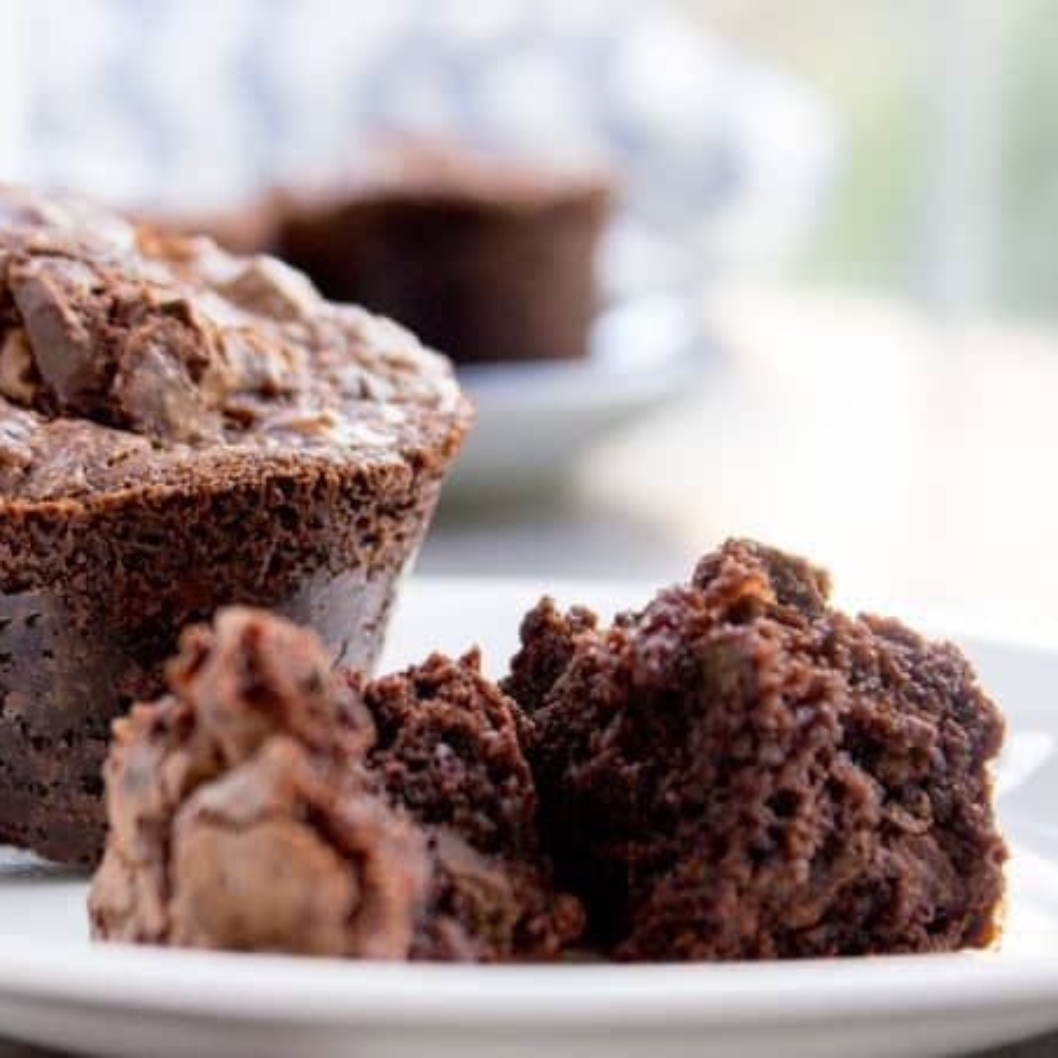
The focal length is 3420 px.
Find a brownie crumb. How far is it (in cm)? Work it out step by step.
Pixel: (323, 811)
Endpoints: (108, 774), (575, 900)
Size in the image = √((575 - 108)² + (900 - 774)²) = 484 px
Actual size ≈ 3.9 cm
Distance = focal length × actual size / size in the image = 3420 × 3.9 / 484 = 27.6 cm
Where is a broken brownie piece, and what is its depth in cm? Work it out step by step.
Pixel: (762, 769)
Endpoints: (505, 685), (1005, 848)
Size in the image = √((1005 - 505)² + (848 - 685)²) = 526 px
Actual size ≈ 4.7 cm
Distance = focal length × actual size / size in the image = 3420 × 4.7 / 526 = 30.6 cm
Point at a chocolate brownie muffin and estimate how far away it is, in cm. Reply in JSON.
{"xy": [45, 489], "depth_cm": 32.7}
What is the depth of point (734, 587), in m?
0.306
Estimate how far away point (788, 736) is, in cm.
29.9
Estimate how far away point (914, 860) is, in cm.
30.8
